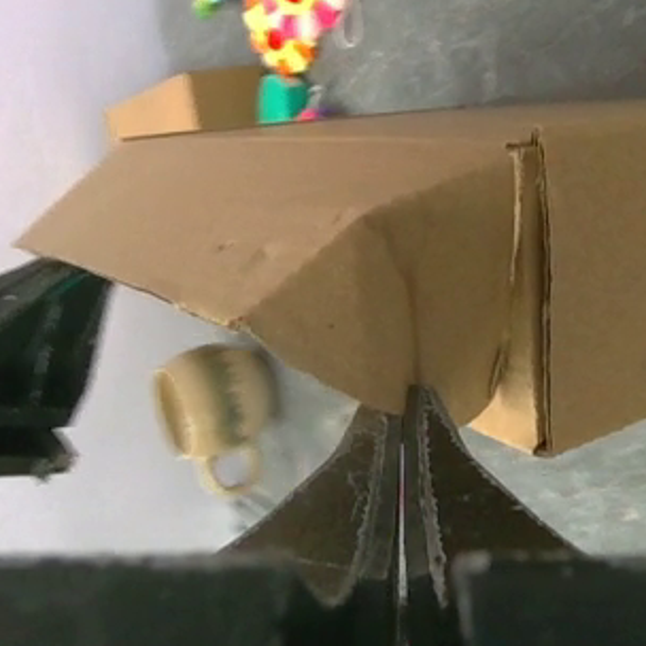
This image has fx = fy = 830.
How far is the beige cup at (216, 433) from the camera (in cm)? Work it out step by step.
Physical span ≈ 13.3 cm
Opposite edges: (216, 345), (216, 491)
Span in pixels = 491 - 345 = 146 px
Depth = focal length · physical span / span in pixels = 830 · 13.3 / 146 = 75.6 cm
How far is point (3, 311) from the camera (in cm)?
33.6
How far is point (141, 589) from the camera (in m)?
0.033
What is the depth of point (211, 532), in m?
0.922
